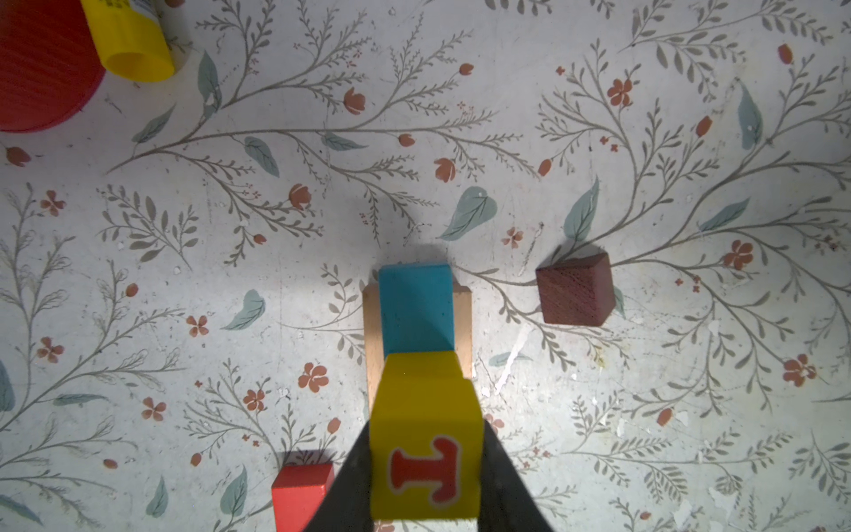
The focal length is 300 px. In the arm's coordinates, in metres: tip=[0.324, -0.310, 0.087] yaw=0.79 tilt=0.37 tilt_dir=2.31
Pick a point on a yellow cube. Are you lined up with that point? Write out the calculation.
Yellow cube: pixel (426, 443)
Where the gripper would land: (423, 439)
Error right in the image: about 0.000 m
Error up in the image: about 0.008 m
Image right, in the arm's axes = (cos(yaw), sin(yaw)) = (cos(0.79), sin(0.79)) = (0.704, 0.710)
Image up, in the arm's axes = (-sin(yaw), cos(yaw)) = (-0.710, 0.704)
Move = error right * image right + error up * image up = 0.000 * (0.704, 0.710) + 0.008 * (-0.710, 0.704) = (-0.006, 0.006) m
New position = tip + move = (0.324, -0.310) + (-0.006, 0.006) = (0.318, -0.304) m
Distance to move = sqrt((-0.006)^2 + 0.006^2) = 0.008 m
Lined up (within 0.02 m)? 0.008 < 0.02, so yes
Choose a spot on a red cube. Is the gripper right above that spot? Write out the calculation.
Red cube: pixel (299, 490)
Where the gripper would land: (423, 439)
Error right in the image: about -0.066 m
Error up in the image: about -0.068 m
Image right, in the arm's axes = (cos(yaw), sin(yaw)) = (cos(0.79), sin(0.79)) = (0.704, 0.710)
Image up, in the arm's axes = (-sin(yaw), cos(yaw)) = (-0.710, 0.704)
Move = error right * image right + error up * image up = -0.066 * (0.704, 0.710) + (-0.068) * (-0.710, 0.704) = (0.002, -0.095) m
New position = tip + move = (0.324, -0.310) + (0.002, -0.095) = (0.326, -0.405) m
Distance to move = sqrt(0.002^2 + (-0.095)^2) = 0.095 m
Lined up (within 0.02 m)? 0.095 >= 0.02, so no
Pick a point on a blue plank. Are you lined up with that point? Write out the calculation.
Blue plank: pixel (417, 309)
Where the gripper would land: (423, 439)
Error right in the image: about -0.002 m
Error up in the image: about 0.032 m
Image right, in the arm's axes = (cos(yaw), sin(yaw)) = (cos(0.79), sin(0.79)) = (0.704, 0.710)
Image up, in the arm's axes = (-sin(yaw), cos(yaw)) = (-0.710, 0.704)
Move = error right * image right + error up * image up = -0.002 * (0.704, 0.710) + 0.032 * (-0.710, 0.704) = (-0.024, 0.021) m
New position = tip + move = (0.324, -0.310) + (-0.024, 0.021) = (0.300, -0.289) m
Distance to move = sqrt((-0.024)^2 + 0.021^2) = 0.032 m
Lined up (within 0.02 m)? 0.032 >= 0.02, so no
